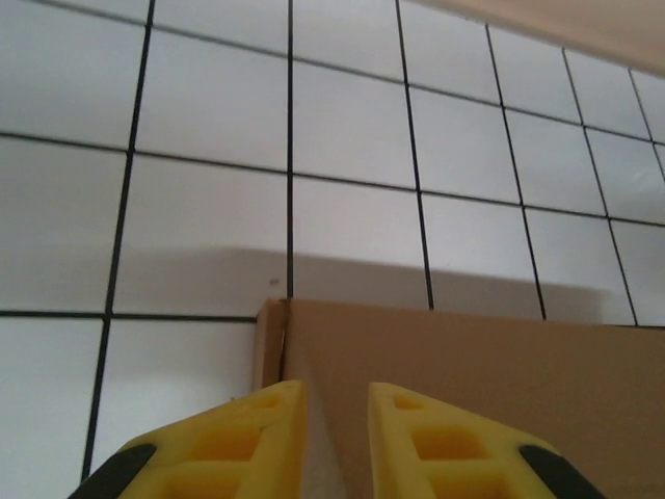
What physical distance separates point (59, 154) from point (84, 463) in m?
0.167

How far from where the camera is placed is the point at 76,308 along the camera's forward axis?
8.41 inches

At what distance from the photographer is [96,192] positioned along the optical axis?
23.5 cm

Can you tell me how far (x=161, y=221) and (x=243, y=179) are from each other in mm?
58

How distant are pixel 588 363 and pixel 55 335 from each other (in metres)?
0.294

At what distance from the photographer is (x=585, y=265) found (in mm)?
346

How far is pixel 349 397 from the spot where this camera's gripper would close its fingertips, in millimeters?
92

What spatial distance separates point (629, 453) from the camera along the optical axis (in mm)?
219

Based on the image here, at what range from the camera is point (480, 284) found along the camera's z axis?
0.304m

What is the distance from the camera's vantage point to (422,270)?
29.1 cm

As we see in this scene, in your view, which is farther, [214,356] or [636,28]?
[636,28]

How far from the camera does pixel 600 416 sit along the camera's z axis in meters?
0.224

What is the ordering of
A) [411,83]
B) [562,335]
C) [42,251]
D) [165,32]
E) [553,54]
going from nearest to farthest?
[42,251], [562,335], [165,32], [411,83], [553,54]

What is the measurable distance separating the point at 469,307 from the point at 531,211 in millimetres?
113

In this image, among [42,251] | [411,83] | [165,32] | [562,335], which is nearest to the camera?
[42,251]

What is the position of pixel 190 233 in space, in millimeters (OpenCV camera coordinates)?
(-84, -11, 246)

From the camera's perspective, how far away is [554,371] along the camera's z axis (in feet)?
0.746

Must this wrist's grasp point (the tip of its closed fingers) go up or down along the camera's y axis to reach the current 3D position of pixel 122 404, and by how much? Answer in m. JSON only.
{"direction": "down", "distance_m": 0.043}

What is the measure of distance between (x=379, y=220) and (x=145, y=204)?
153 millimetres

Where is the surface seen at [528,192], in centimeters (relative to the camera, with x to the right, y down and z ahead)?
(17.0, -5.1, 35.1)

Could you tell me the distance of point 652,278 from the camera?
0.369 metres

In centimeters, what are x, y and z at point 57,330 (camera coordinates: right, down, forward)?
(-13.9, 4.0, 20.8)

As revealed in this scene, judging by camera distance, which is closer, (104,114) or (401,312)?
(401,312)

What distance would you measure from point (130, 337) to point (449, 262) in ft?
0.703

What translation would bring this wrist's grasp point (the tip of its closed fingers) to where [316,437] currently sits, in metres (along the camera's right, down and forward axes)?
(-0.007, 0.044, 0.080)

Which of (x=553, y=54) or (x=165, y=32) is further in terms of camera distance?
(x=553, y=54)

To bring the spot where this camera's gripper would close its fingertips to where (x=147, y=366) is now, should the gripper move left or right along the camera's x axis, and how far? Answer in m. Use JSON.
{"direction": "left", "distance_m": 0.098}
